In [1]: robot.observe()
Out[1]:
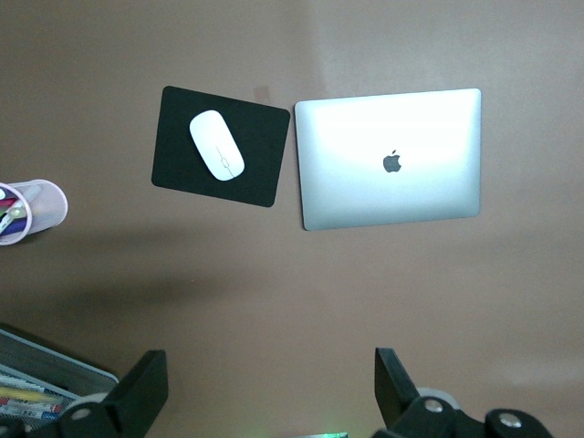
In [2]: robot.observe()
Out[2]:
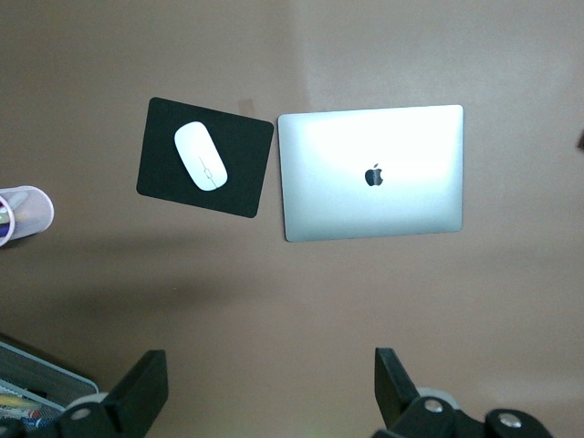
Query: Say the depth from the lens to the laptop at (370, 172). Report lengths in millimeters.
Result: Around 587 mm.
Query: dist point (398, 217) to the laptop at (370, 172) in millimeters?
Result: Close to 91 mm.
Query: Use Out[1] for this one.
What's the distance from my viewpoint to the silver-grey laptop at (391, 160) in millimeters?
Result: Maybe 582 mm.
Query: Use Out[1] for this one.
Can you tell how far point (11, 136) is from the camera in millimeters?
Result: Roughly 565 mm from the viewpoint.
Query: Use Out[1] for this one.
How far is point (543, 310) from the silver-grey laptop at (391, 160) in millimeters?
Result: roughly 404 mm
